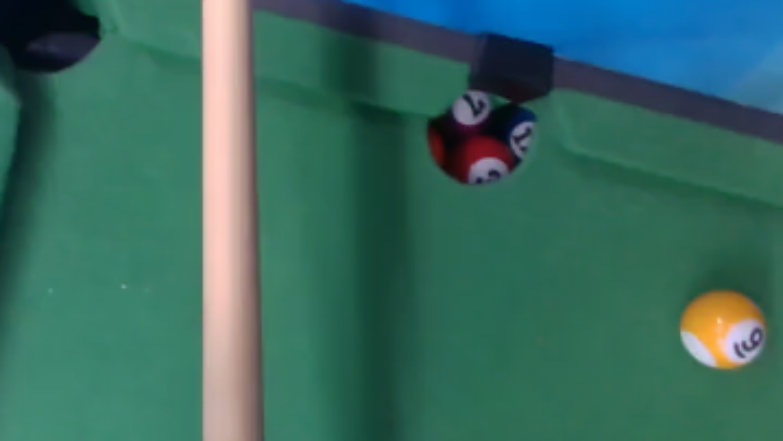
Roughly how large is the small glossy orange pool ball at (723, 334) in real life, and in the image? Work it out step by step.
Physical size ≈ 2.5 cm
Endpoints: (723, 291), (723, 370)
Apparent size = 370 − 291 = 79 px
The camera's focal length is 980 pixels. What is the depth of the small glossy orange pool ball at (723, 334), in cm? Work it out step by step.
Depth = focal length × physical size ÷ apparent size = 980 × 2.5 ÷ 79 = 31.0 cm
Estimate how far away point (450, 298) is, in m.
0.33
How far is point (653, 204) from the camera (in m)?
0.33
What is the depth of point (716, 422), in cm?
34.4
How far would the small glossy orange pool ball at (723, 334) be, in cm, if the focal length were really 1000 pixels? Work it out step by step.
Depth = focal length × physical size ÷ apparent size = 1000 × 2.5 ÷ 79 = 31.6 cm
